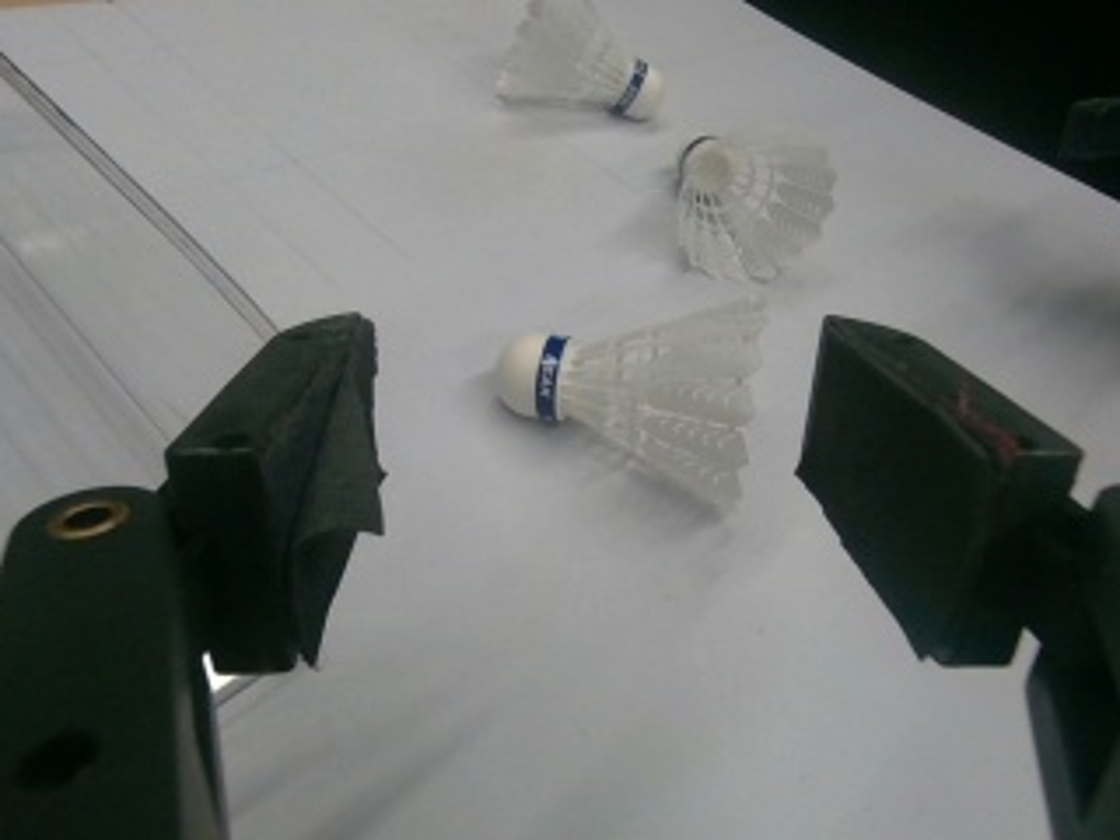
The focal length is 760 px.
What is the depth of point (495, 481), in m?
0.220
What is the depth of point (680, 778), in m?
0.175
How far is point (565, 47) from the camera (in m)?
0.353
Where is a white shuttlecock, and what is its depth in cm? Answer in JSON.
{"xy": [572, 68], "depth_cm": 36.1}
